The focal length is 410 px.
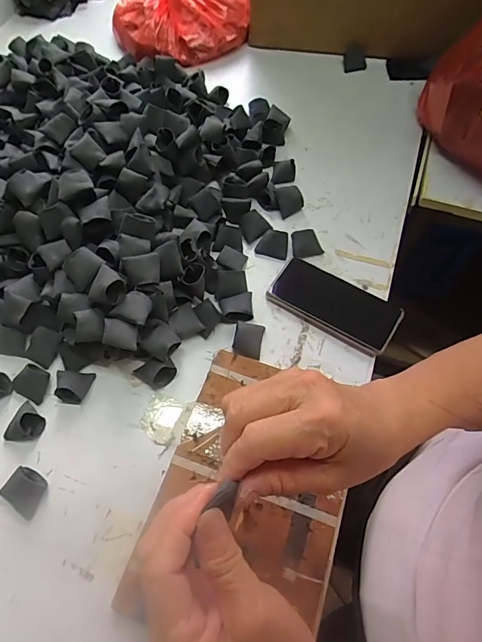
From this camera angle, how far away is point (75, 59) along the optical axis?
736 millimetres

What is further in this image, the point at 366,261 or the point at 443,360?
the point at 366,261

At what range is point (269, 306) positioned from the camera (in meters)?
0.536

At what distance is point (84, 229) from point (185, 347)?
0.194 m

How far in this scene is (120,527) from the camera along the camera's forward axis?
0.419 meters

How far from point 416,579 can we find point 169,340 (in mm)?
330

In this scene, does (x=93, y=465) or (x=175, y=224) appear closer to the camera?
(x=93, y=465)

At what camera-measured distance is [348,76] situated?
2.469ft

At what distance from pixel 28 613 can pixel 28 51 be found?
2.845 feet

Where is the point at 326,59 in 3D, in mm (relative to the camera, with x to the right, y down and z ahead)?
(159, -486, 766)

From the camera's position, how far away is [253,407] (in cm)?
22.3

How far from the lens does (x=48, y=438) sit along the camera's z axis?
461 mm

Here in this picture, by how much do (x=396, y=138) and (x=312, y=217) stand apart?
26.8cm

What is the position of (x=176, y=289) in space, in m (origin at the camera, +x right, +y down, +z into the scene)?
(-0.082, -0.041, 0.528)

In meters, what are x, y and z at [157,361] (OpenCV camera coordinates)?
(-0.098, 0.047, 0.484)

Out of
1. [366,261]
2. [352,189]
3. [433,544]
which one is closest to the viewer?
[433,544]

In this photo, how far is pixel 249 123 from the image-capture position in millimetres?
669

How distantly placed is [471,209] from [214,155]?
0.389 meters

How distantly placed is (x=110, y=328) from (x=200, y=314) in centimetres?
11.4

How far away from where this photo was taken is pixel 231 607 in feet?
0.603

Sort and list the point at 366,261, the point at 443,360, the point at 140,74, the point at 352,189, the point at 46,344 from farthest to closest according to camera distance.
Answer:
the point at 140,74 → the point at 352,189 → the point at 366,261 → the point at 46,344 → the point at 443,360

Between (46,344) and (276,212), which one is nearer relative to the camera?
(46,344)

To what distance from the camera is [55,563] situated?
40.3cm
